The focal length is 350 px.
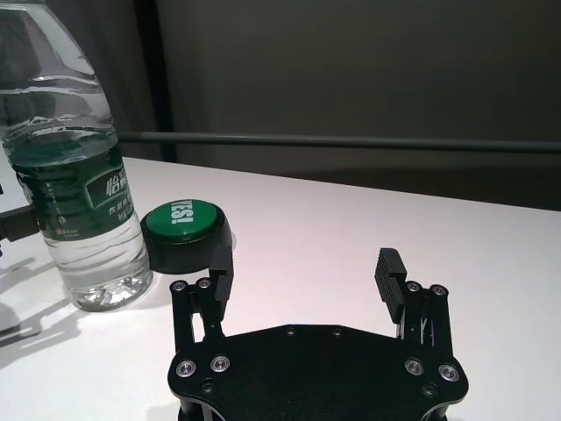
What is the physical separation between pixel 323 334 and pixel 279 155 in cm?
83.7

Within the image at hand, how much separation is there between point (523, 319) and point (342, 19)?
2.237 ft

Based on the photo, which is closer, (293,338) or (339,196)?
(293,338)

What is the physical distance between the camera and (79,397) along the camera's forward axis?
21.0 centimetres

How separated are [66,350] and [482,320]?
306 millimetres

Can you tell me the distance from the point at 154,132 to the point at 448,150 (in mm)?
695

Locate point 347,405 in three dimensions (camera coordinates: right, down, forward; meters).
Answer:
(0.018, 0.052, 0.093)

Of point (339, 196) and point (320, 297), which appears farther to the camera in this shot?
point (339, 196)

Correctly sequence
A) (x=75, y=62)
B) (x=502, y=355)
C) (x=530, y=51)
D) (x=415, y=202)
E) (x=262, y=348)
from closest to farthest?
(x=262, y=348)
(x=75, y=62)
(x=502, y=355)
(x=415, y=202)
(x=530, y=51)

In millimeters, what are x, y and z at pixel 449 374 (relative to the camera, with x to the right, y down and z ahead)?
(49, 48, 102)

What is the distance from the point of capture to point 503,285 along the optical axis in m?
0.296

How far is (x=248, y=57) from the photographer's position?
0.813m

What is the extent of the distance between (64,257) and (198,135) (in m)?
0.650

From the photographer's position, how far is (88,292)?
257 millimetres

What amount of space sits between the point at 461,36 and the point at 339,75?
25.6 cm

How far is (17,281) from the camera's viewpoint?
0.302m

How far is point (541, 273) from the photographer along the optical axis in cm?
31.0

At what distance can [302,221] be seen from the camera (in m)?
0.388

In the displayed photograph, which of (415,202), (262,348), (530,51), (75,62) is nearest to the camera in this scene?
(262,348)

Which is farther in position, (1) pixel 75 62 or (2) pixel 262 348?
(1) pixel 75 62

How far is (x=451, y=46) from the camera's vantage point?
2.332ft

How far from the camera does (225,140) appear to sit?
2.716 feet

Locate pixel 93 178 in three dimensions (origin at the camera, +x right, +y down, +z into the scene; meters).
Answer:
(-0.119, -0.022, 0.215)
